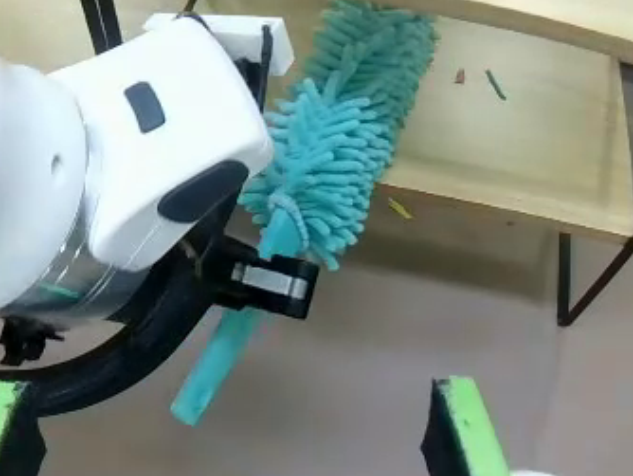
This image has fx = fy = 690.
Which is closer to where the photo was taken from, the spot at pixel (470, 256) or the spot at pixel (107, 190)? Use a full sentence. Measured from the camera, the closer of the spot at pixel (470, 256) and the spot at pixel (107, 190) is the spot at pixel (107, 190).
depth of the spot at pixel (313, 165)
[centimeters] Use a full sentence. The estimated depth of the spot at pixel (313, 165) from the camera is 43.1cm.
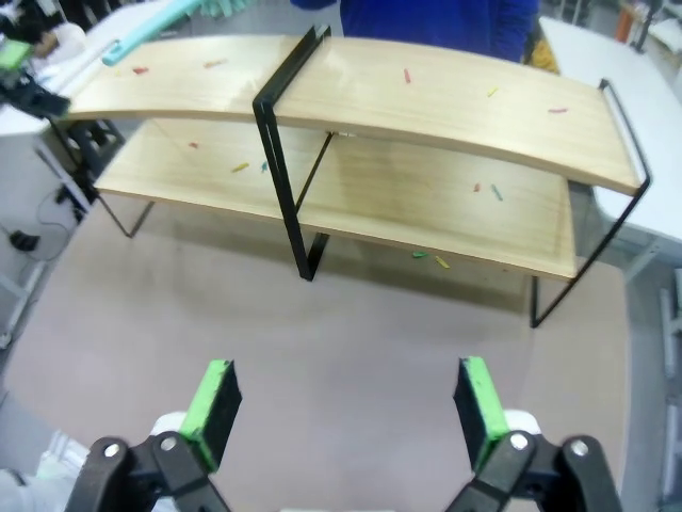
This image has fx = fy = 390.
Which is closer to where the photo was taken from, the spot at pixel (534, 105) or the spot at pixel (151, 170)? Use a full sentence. Measured from the camera, the closer of the spot at pixel (534, 105) and the spot at pixel (151, 170) is the spot at pixel (534, 105).
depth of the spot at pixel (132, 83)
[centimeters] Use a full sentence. The estimated depth of the spot at pixel (132, 83) from the camera is 45.4cm.
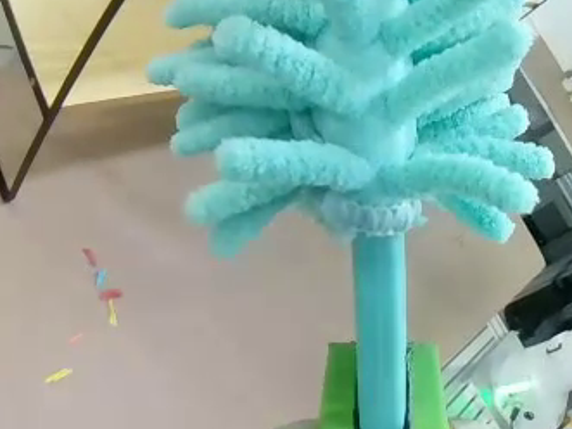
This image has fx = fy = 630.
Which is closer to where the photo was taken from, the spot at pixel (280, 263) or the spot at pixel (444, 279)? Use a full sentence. Measured from the camera, the closer of the spot at pixel (280, 263) and the spot at pixel (444, 279) is the spot at pixel (280, 263).
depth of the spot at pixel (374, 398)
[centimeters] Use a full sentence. The estimated depth of the spot at pixel (374, 398) from the camera is 12.1cm.
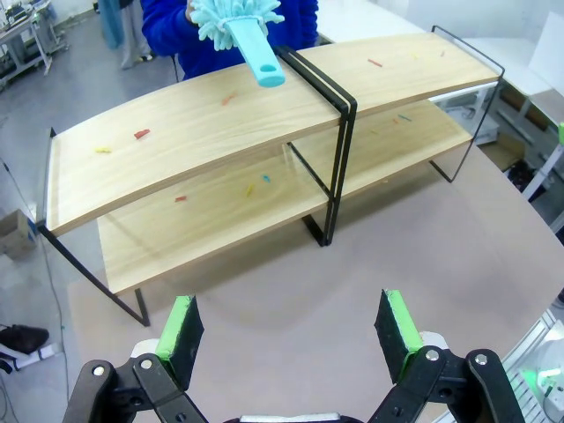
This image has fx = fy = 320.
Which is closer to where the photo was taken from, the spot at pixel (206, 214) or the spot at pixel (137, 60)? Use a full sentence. Measured from the camera, the closer of the spot at pixel (206, 214) and the spot at pixel (137, 60) is the spot at pixel (206, 214).
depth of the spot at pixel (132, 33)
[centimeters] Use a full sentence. The estimated depth of the spot at pixel (132, 33) from the camera is 239.0cm.
